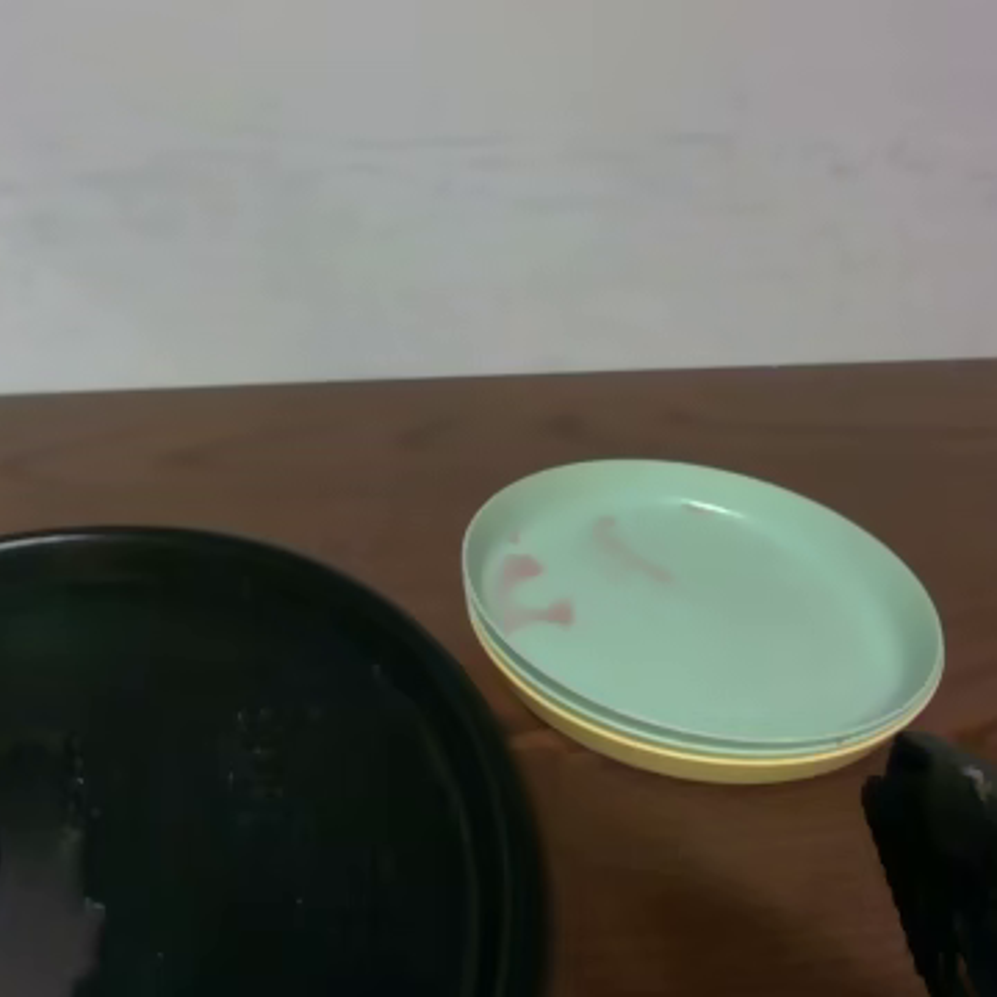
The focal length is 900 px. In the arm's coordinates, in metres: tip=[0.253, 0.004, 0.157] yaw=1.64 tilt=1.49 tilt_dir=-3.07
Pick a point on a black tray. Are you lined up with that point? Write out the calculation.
Black tray: pixel (84, 776)
Where the gripper would land, going straight down: below the picture
Gap right in the picture ≈ -0.120 m
Gap up in the picture ≈ 0.162 m
Picture right, in the arm's axes = (cos(yaw), sin(yaw)) = (cos(1.64), sin(1.64)) = (-0.069, 0.998)
Picture up, in the arm's axes = (-sin(yaw), cos(yaw)) = (-0.998, -0.069)
Move = gap right × picture right + gap up × picture up = -0.120 × (-0.069, 0.998) + 0.162 × (-0.998, -0.069) = (-0.153, -0.131) m
Target = tip + move = (0.253, 0.004) + (-0.153, -0.131) = (0.100, -0.127) m
Distance to move = √((-0.153)² + (-0.131)²) = 0.201 m
Lined up (within 0.02 m)? 0.201 ≥ 0.02, so no
